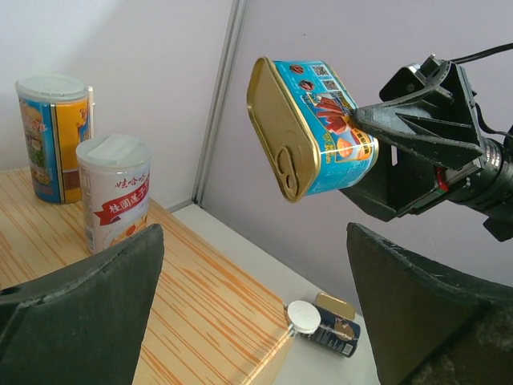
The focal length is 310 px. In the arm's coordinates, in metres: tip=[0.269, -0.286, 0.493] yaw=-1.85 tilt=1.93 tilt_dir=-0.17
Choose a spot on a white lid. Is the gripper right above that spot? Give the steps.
White lid: pixel (303, 314)
Going straight down, the gripper lands: below the image
Offset right in the image ≈ 0.093 m
Offset up in the image ≈ 0.100 m
Image right, in the arm's axes = (cos(yaw), sin(yaw)) = (cos(-1.85), sin(-1.85)) = (-0.276, -0.961)
Image up, in the arm's axes = (-sin(yaw), cos(yaw)) = (0.961, -0.276)
Move = offset right × image right + offset up × image up = 0.093 × (-0.276, -0.961) + 0.100 × (0.961, -0.276) = (0.070, -0.117) m
Goal = tip + move = (0.269, -0.286) + (0.070, -0.117) = (0.339, -0.403) m
Distance to move = √(0.070² + (-0.117)²) = 0.136 m
Lined up (within 0.02 m)? 0.136 ≥ 0.02, so no
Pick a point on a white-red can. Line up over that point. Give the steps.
White-red can: pixel (115, 160)
Going straight down, the gripper lands: below the image
Offset right in the image ≈ -0.118 m
Offset up in the image ≈ 0.138 m
Image right, in the arm's axes = (cos(yaw), sin(yaw)) = (cos(-1.85), sin(-1.85)) = (-0.276, -0.961)
Image up, in the arm's axes = (-sin(yaw), cos(yaw)) = (0.961, -0.276)
Move = offset right × image right + offset up × image up = -0.118 × (-0.276, -0.961) + 0.138 × (0.961, -0.276) = (0.165, 0.075) m
Goal = tip + move = (0.269, -0.286) + (0.165, 0.075) = (0.434, -0.211) m
Distance to move = √(0.165² + 0.075²) = 0.181 m
Lined up before moving (within 0.02 m)? 0.181 ≥ 0.02, so no
